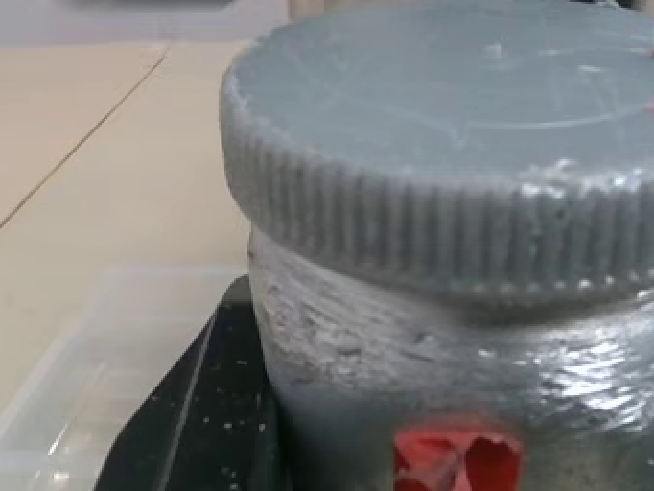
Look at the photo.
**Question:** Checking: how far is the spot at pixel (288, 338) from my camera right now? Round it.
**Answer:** 6 centimeters

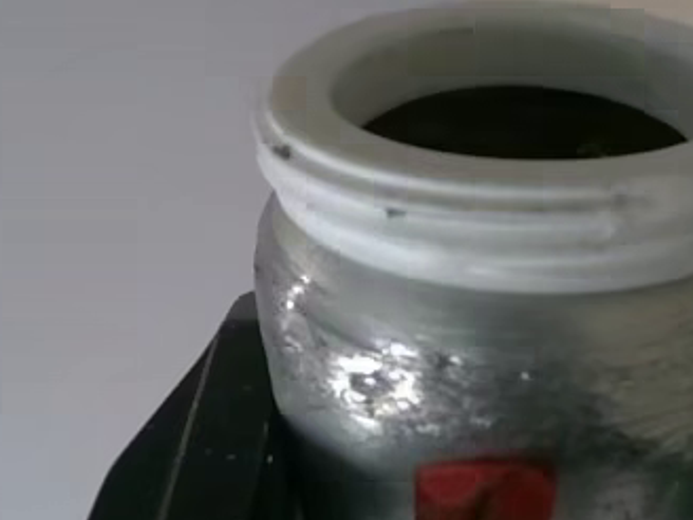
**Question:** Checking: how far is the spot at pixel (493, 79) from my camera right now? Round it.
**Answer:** 7 centimeters

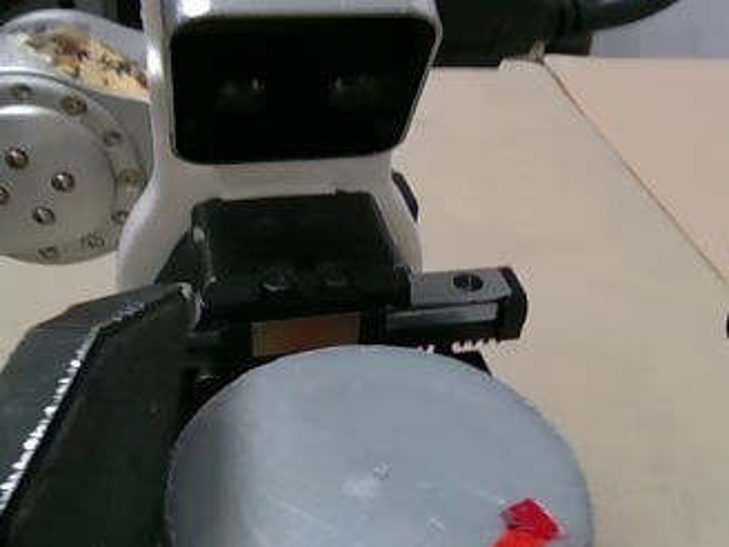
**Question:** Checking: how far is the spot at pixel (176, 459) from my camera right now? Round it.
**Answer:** 10 centimeters

